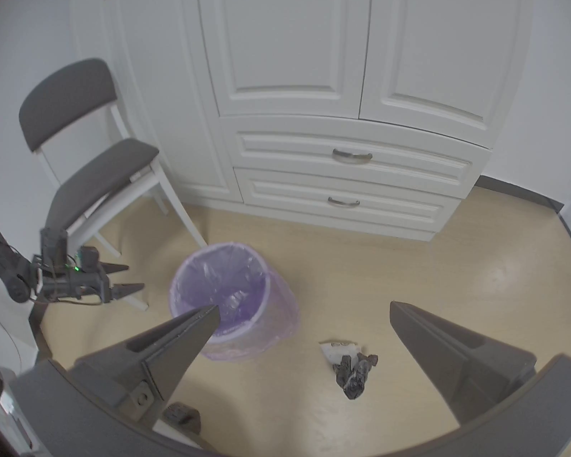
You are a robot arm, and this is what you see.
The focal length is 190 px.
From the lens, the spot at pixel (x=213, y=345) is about 31.1 cm away.
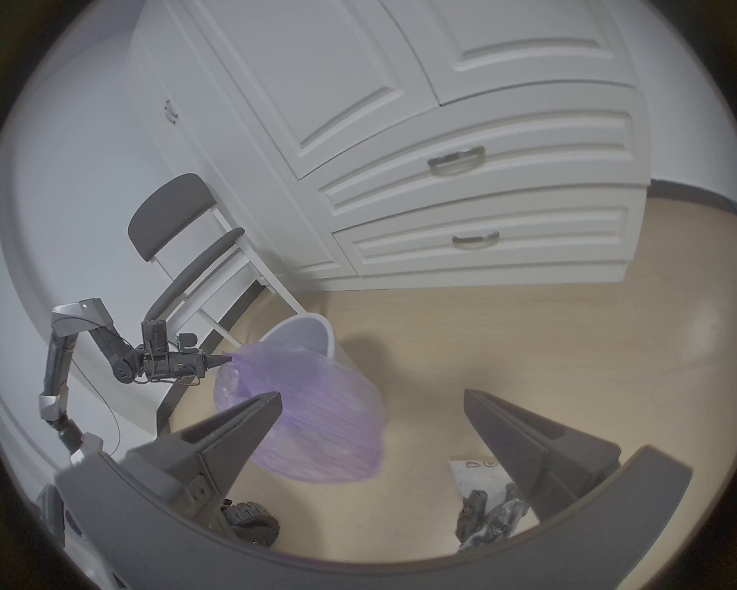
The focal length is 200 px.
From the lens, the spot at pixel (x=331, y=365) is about 24.8 cm away.
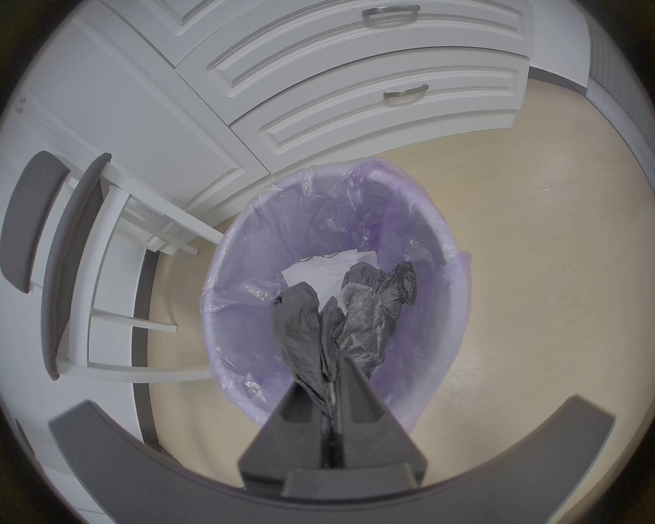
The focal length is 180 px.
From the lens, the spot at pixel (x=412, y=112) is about 32.7 cm away.
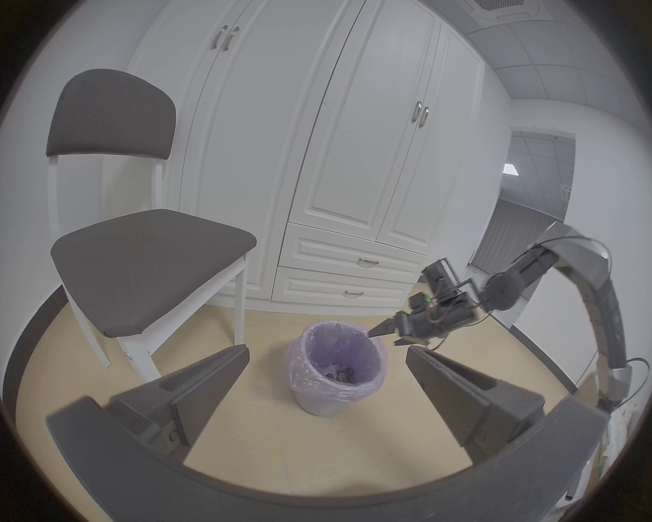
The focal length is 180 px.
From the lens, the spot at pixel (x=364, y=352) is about 48.3 cm away.
